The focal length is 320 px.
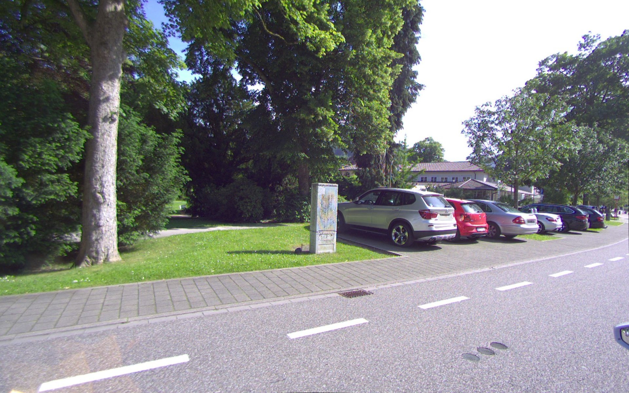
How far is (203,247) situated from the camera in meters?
7.99

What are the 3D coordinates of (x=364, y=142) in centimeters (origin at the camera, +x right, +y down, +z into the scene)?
(273, -309, 1859)

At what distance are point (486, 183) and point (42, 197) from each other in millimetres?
60575

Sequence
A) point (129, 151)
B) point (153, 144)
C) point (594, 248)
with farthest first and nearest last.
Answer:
point (594, 248), point (153, 144), point (129, 151)

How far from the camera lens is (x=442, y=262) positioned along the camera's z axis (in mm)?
7450

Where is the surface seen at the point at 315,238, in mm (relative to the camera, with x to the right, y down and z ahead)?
(-37, 902, 7704)

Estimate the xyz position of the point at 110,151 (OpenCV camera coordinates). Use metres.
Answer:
(-4.35, -0.97, 6.81)

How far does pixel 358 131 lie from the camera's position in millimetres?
18007

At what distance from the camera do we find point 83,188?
651 centimetres

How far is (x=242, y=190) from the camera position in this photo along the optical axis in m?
18.4

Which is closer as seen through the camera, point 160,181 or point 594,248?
point 160,181

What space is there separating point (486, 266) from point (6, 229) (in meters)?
9.95

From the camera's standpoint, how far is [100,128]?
259 inches

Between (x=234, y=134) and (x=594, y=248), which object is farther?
(x=234, y=134)

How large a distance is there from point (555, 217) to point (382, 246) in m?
12.8

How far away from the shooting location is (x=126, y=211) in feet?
29.5

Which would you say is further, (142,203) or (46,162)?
(142,203)

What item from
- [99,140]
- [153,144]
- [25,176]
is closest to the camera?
[25,176]

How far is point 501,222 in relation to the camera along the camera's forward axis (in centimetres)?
1220

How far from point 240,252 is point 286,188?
15.8m

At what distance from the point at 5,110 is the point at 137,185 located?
302 cm

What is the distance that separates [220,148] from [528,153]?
21.7 metres

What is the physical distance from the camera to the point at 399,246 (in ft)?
30.3
